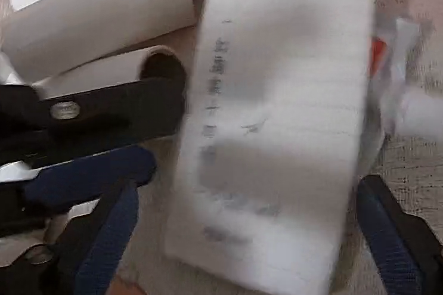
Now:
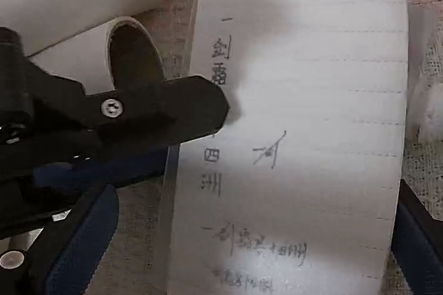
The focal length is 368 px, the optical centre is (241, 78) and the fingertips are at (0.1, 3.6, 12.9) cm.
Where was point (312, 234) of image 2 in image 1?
[289, 203]
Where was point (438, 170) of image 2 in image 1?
[417, 160]
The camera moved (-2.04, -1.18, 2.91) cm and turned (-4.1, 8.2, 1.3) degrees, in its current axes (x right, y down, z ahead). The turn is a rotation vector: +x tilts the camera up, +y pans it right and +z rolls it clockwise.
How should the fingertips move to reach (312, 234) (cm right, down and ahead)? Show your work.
Same point in image 1: (289, 203)
Lens distortion: large, but it has little effect on this depth
With the camera's turn undone = (289, 203) rotated by (4.1, -8.2, -1.3) degrees = (238, 173)
Shift in x = 238 - 312 = -74 px
Pixels from centre = 238 - 241 = -3 px
Depth = (focal length * move right - pixels from centre * move ahead) / shift = (368 * (-2.04) - (-3) * 2.91) / (-74) = (-750.72 - (-8.73)) / (-74) = -741.99 / (-74) = 10.0 cm
Right of the camera ≈ 2.1 cm
Down from the camera ≈ 4.6 cm
From the fingertips = (right, down, depth) - fingertips = (2.1, 4.6, 10.0) - (0.1, 3.6, 12.9) = (2.0, 1.0, -2.9) cm
Between the fingers? maybe
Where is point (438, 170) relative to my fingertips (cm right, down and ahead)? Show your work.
Same point in image 1: (417, 160)
Lens distortion: too large to triangulate
Depth ≈ 12.2 cm
Right of the camera ≈ 7.5 cm
Down from the camera ≈ 3.5 cm
From the fingertips = (right, down, depth) - fingertips = (7.5, 3.5, 12.2) - (0.1, 3.6, 12.9) = (7.4, -0.1, -0.7) cm
Between the fingers? no
